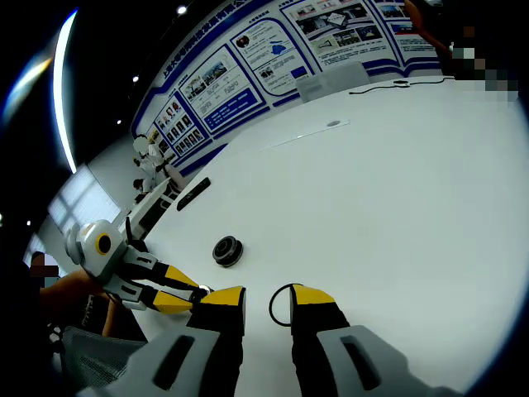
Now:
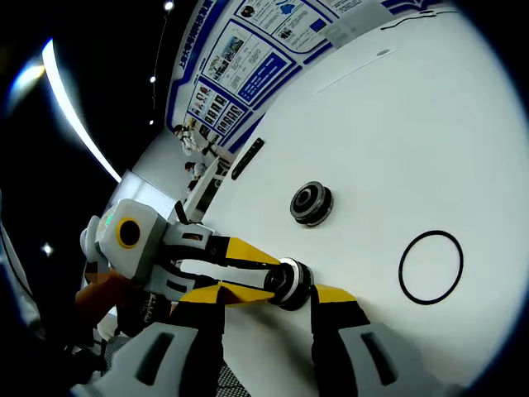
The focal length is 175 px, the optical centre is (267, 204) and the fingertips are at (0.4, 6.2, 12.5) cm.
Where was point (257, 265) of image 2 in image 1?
[184, 286]
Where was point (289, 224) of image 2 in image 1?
[211, 262]
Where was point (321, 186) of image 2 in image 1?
[234, 240]
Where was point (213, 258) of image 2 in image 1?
[156, 276]
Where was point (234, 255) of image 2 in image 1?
[170, 276]
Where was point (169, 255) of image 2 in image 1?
[124, 270]
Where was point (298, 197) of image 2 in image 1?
[219, 245]
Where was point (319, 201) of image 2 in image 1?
[231, 251]
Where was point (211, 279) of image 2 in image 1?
[153, 289]
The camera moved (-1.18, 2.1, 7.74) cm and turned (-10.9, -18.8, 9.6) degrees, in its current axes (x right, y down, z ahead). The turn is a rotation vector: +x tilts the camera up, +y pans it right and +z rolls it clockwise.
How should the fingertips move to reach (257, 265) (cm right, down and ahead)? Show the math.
In image 1: (184, 286)
Lens distortion: too large to triangulate
Estimated depth ≈ 13.9 cm
Right of the camera ≈ -0.9 cm
Down from the camera ≈ 5.1 cm
From the fingertips = (right, down, depth) - fingertips = (-0.9, 5.1, 13.9) - (0.4, 6.2, 12.5) = (-1.3, -1.1, 1.4) cm
Between the fingers? maybe
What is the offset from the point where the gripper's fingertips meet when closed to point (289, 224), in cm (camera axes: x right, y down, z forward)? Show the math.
In image 1: (211, 262)
Lens distortion: too large to triangulate
Estimated depth ≈ 19.7 cm
Right of the camera = (x - centre x) × depth / focal length = (289 - 267) × 19.7 / 175 = 2.5 cm
Down from the camera = (y - centre y) × depth / focal length = (224 - 204) × 19.7 / 175 = 2.3 cm
From the fingertips = (right, down, depth) - fingertips = (2.5, 2.3, 19.7) - (0.4, 6.2, 12.5) = (2.1, -3.9, 7.2) cm
Between the fingers? no
